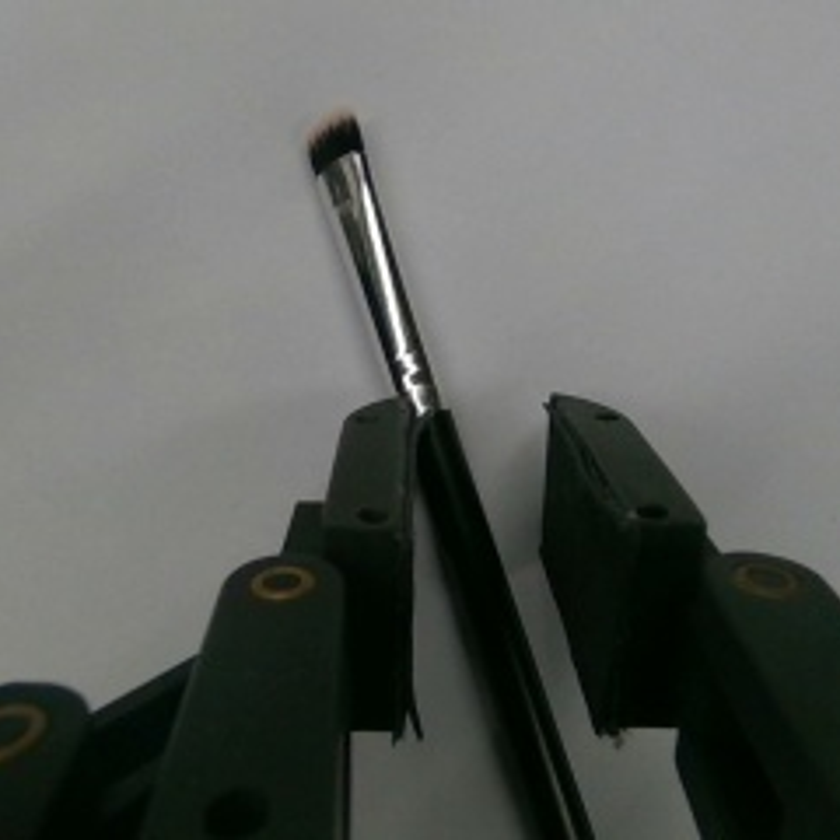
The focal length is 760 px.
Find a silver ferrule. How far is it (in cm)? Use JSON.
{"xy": [348, 190], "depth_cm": 11.9}
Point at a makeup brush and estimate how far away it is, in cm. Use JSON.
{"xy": [498, 645], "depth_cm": 10.7}
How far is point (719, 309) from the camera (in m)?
0.116
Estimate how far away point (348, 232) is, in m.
0.118
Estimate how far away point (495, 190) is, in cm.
11.9
